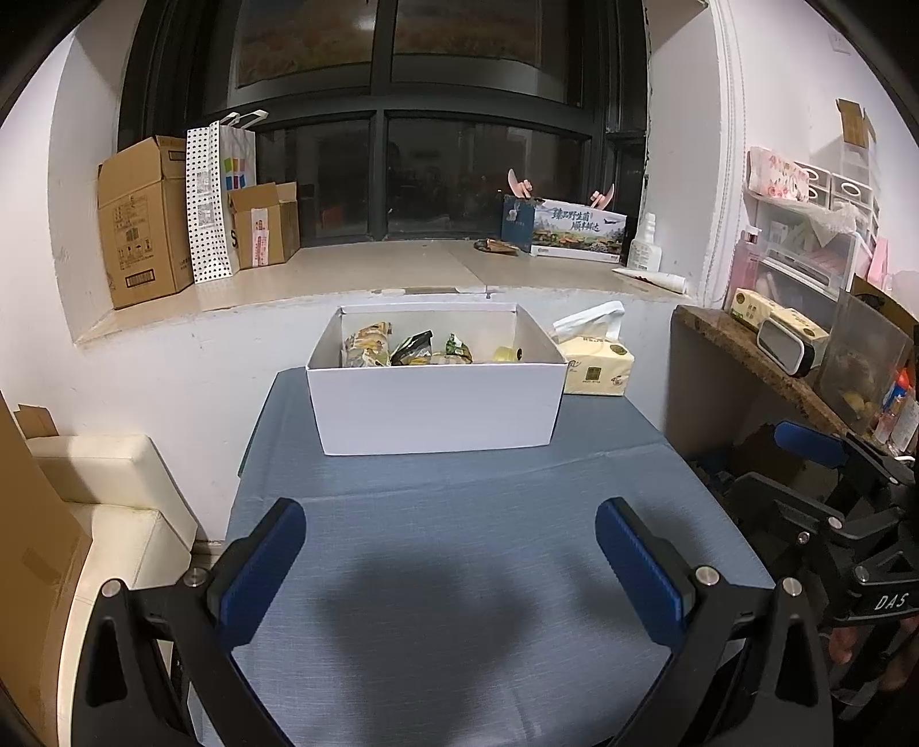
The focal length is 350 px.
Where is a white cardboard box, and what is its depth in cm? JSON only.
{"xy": [480, 405], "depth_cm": 39.1}
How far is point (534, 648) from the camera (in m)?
0.229
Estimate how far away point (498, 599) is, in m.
0.269
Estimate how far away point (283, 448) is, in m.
0.413
